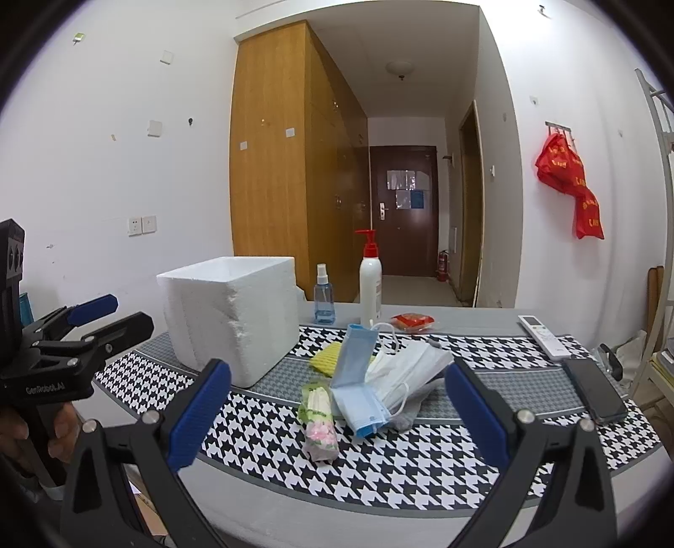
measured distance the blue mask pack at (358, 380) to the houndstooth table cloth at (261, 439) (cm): 14.4
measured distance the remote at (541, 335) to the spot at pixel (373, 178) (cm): 375.9
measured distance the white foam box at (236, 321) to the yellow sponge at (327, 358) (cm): 15.5
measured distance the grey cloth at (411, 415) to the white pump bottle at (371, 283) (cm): 26.7
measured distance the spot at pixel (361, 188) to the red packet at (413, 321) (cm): 301.0
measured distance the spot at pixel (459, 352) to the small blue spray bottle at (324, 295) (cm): 29.2
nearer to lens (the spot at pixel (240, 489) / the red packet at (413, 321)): spot at pixel (240, 489)
